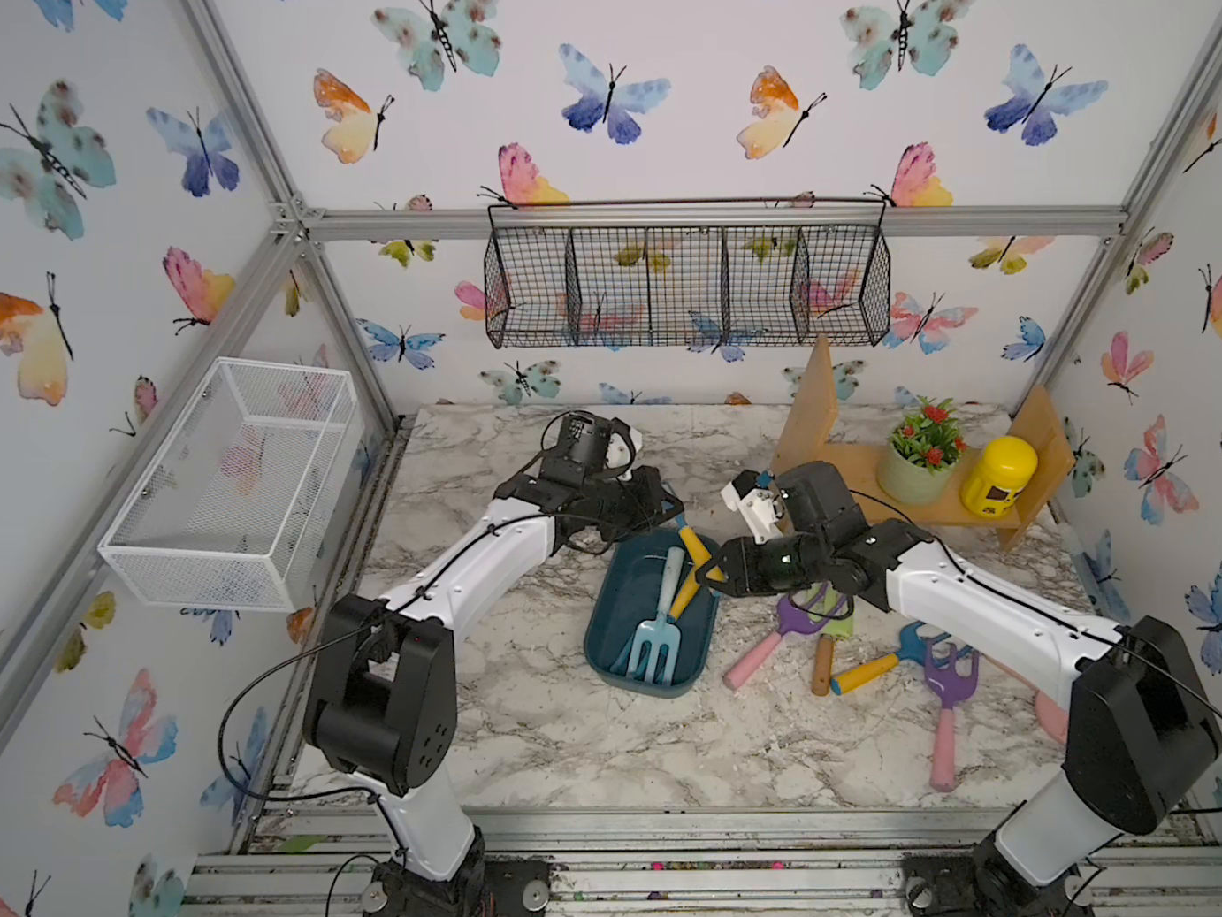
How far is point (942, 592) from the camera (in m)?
0.563
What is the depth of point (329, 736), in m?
0.481
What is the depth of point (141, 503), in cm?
63.4
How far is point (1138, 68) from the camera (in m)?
0.823
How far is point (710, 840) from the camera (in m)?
0.814
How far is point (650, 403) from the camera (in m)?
1.266
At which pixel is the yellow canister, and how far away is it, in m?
(1005, 465), 0.921 m
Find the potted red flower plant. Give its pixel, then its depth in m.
(931, 422), 0.901 m
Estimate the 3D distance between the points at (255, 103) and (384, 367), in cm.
43.4
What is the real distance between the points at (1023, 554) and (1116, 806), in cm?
64.0
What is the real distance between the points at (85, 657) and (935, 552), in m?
0.815
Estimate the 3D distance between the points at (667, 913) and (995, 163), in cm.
103.1
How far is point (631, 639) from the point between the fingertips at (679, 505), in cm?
21.1
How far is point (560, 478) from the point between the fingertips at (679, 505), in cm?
21.7
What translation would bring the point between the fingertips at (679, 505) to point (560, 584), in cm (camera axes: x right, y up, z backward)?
-18.0, -12.5, -13.3
